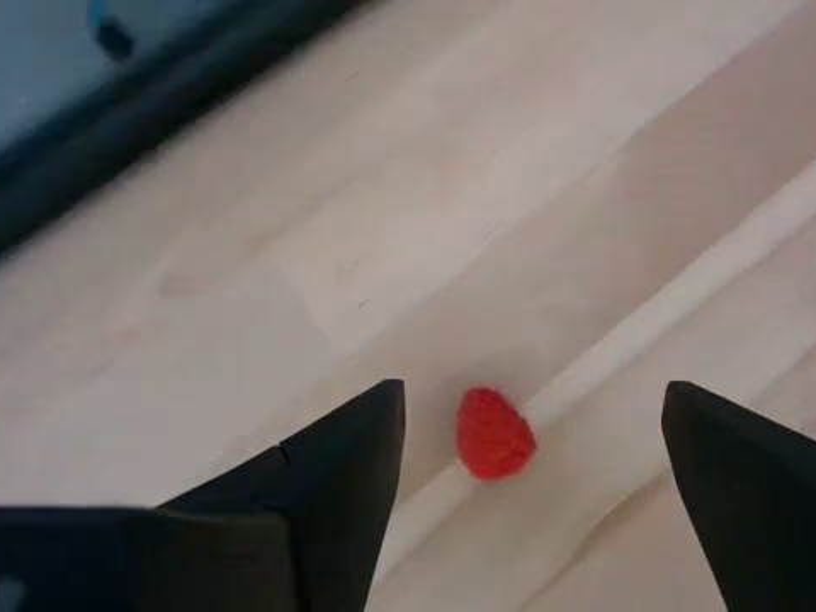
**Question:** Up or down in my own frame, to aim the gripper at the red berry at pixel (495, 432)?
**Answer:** down

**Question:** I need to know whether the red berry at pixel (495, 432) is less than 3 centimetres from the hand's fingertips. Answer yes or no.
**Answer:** no

